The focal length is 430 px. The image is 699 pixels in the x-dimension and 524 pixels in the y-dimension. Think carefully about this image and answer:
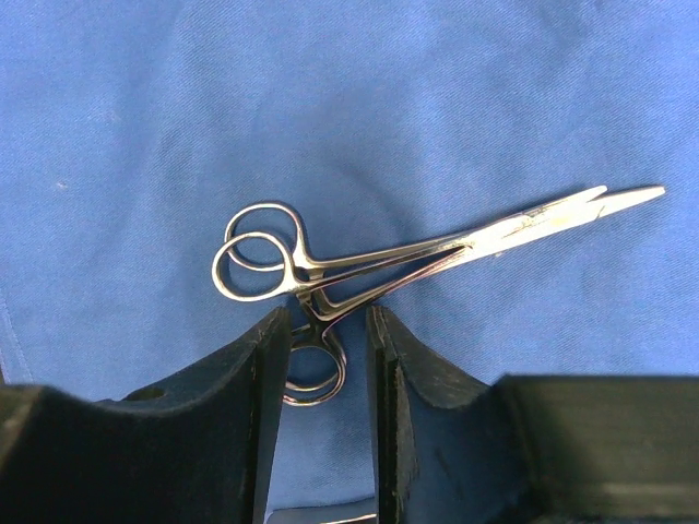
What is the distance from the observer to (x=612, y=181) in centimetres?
13.2

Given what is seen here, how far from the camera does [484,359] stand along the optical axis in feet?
0.481

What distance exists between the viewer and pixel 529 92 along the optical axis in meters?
0.130

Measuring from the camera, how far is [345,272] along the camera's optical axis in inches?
5.78

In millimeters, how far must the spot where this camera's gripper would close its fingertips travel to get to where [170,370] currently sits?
65

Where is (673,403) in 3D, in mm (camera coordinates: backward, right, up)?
(-33, 25, -11)

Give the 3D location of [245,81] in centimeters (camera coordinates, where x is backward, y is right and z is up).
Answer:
(-14.0, -3.4, 6.0)

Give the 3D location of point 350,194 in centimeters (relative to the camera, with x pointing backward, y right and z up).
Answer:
(-14.2, 0.0, 2.4)

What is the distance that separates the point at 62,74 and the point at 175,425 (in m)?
0.149

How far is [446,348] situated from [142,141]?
126 millimetres

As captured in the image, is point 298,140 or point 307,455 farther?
point 307,455

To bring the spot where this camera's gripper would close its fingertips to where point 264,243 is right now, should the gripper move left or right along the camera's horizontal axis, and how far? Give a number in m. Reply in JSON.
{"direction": "left", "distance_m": 0.021}

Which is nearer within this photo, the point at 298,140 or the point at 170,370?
the point at 298,140

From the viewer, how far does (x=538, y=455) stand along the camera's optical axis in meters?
0.034

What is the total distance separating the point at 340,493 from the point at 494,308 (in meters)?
0.091

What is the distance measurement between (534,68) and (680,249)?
7.3 cm

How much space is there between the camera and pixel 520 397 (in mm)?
36

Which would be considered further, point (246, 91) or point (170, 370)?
point (170, 370)

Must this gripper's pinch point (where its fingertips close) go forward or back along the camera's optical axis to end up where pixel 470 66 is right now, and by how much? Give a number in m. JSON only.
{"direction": "back", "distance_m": 0.019}

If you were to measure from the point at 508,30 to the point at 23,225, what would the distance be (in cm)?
17.9

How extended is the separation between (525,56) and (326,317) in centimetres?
10.4

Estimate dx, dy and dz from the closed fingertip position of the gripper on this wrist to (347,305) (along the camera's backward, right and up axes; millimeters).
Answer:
(2, 7, 3)

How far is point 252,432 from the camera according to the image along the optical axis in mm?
94

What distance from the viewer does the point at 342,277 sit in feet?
0.481

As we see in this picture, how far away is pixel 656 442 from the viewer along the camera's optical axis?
0.031 metres
